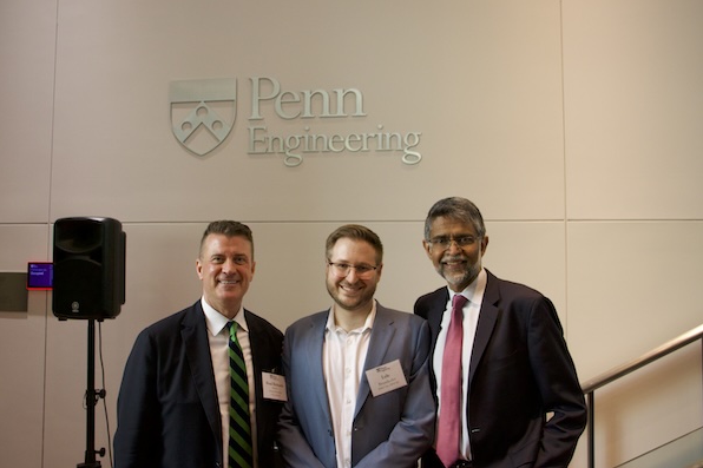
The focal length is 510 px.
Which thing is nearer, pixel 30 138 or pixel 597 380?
pixel 597 380

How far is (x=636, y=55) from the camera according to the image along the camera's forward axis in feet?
10.1

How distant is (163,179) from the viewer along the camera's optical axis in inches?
130

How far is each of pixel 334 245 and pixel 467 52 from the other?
6.01 feet

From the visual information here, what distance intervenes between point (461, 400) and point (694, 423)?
6.86 feet

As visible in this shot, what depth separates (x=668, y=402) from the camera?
3.06m

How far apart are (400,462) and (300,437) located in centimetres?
39

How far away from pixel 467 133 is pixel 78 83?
2.60m

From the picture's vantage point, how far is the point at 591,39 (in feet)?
10.1

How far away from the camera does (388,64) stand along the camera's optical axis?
10.4 ft

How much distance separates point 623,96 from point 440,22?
3.92 feet

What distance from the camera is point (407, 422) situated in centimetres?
184

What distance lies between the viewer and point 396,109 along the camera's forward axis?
10.3ft

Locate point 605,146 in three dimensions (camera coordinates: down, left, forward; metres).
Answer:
(-0.53, -1.54, 3.07)

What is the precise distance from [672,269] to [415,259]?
154cm

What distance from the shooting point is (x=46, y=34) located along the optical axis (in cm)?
345

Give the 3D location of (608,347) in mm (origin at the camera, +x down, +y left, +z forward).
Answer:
(683, -1548, 3061)

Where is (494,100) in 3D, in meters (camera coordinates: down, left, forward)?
(-0.82, -0.88, 3.10)
